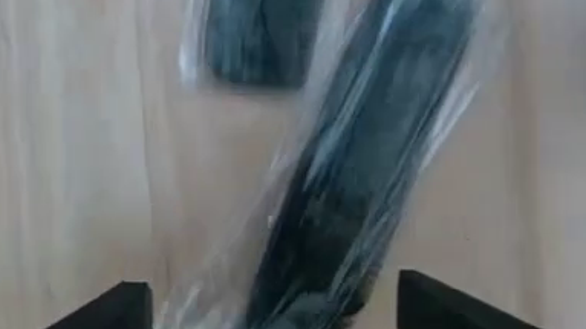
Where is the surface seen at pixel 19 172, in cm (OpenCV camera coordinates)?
(-7.0, 0.2, 11.9)

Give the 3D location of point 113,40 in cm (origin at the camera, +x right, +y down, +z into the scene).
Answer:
(-4.5, -3.1, 12.3)

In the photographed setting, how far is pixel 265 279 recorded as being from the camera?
0.395 ft

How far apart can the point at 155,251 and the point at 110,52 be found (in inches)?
2.04

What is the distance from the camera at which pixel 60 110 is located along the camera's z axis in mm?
121

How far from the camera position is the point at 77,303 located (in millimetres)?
120

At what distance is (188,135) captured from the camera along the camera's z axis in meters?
0.124

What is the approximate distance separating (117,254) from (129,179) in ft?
0.064

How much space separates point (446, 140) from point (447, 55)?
0.067ft

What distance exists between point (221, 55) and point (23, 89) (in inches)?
2.02

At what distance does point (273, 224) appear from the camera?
126 millimetres

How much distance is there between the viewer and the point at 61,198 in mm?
120

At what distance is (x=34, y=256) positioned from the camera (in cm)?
11.9

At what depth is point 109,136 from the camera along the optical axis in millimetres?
122

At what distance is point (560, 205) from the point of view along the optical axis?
0.440 ft

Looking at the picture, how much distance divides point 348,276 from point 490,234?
0.127 feet

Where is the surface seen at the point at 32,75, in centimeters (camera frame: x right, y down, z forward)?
(-6.6, -2.3, 12.0)

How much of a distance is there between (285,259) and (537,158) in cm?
6.9
